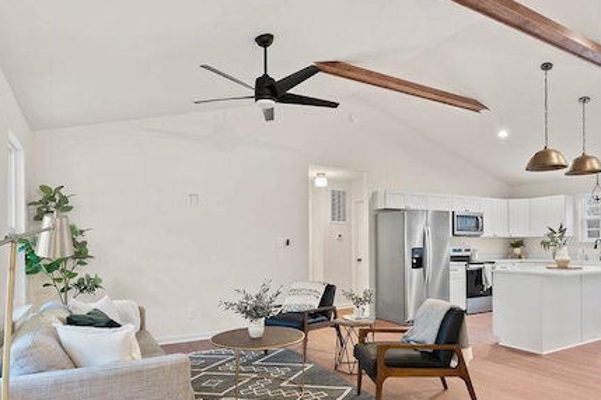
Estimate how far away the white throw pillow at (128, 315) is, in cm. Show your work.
Opposite edges: (125, 299), (138, 332)
Real size ≈ 32.1 cm
Apparent size = √((138 - 125)² + (332 - 299)²) = 35 px
Focal length ≈ 420 px
Distance = focal length · real size / apparent size = 420 · 32.1 / 35 = 385.2 cm
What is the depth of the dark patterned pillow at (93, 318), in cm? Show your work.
Opposite edges: (66, 320), (121, 325)
Real size ≈ 38.6 cm
Apparent size = √((121 - 66)² + (325 - 320)²) = 55 px
Distance = focal length · real size / apparent size = 420 · 38.6 / 55 = 294.8 cm
